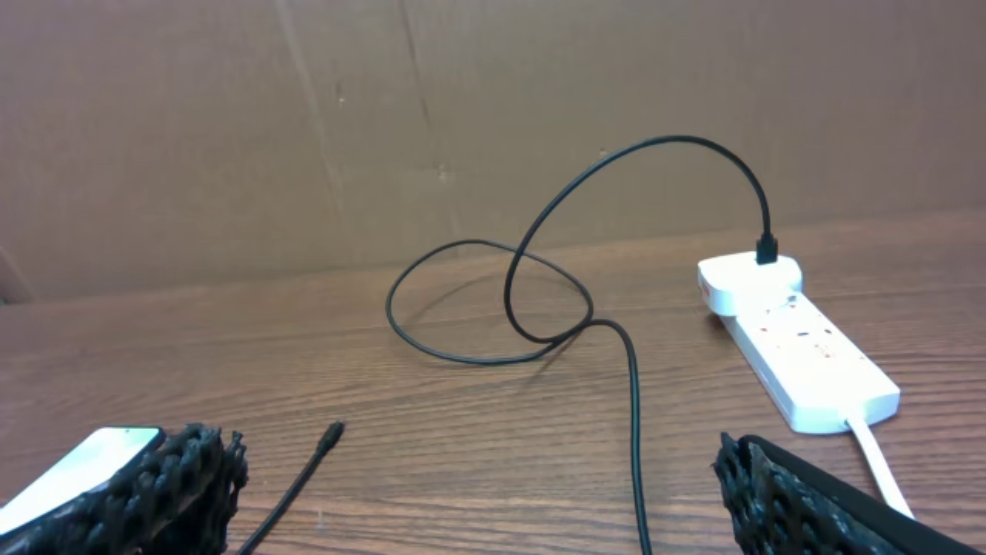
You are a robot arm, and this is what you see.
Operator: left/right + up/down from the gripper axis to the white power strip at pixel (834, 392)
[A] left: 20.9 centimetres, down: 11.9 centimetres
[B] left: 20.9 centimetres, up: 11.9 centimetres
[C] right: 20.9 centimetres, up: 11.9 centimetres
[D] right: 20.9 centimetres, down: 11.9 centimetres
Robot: [D]
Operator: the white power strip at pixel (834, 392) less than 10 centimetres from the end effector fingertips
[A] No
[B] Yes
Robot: [A]
